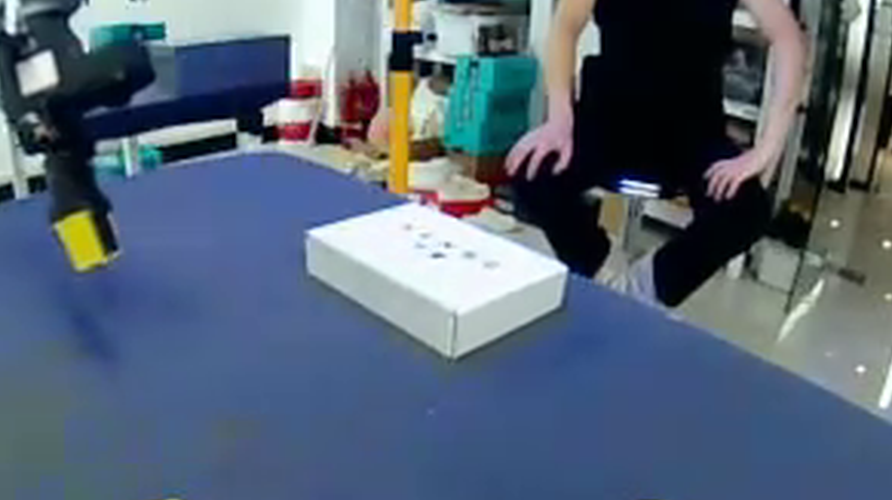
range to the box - 53.6 centimeters
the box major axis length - 22.4 centimeters
